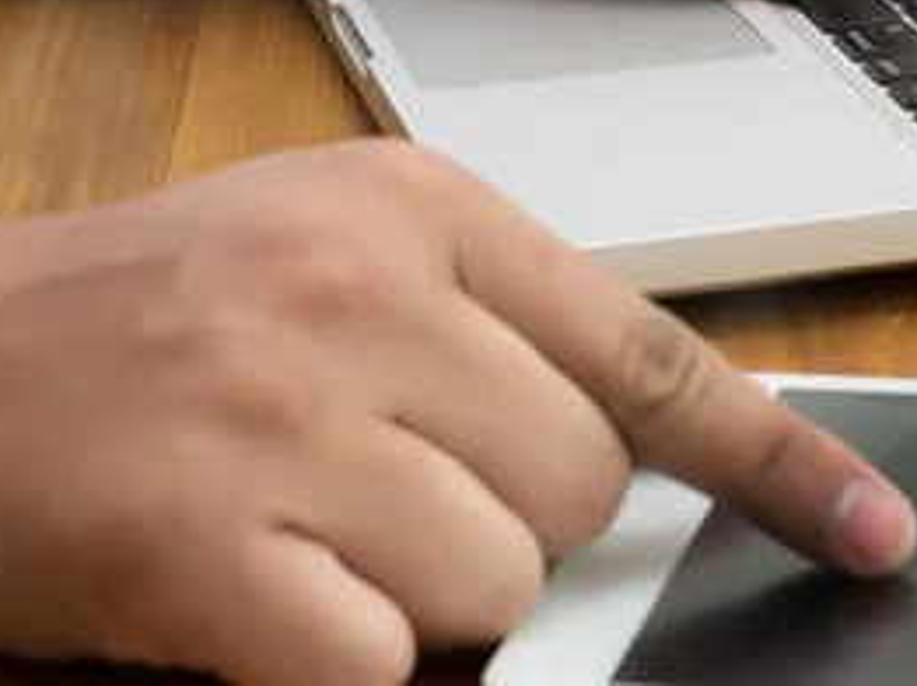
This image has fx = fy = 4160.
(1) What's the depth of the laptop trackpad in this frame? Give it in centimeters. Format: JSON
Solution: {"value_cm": 94.4}
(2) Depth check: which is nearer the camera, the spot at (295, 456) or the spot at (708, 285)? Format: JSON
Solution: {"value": "spot at (295, 456)"}
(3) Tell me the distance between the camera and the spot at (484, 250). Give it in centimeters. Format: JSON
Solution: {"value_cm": 71.3}
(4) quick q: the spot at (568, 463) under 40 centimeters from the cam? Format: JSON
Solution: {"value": false}
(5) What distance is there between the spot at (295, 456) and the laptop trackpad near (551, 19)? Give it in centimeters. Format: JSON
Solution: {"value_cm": 26.2}
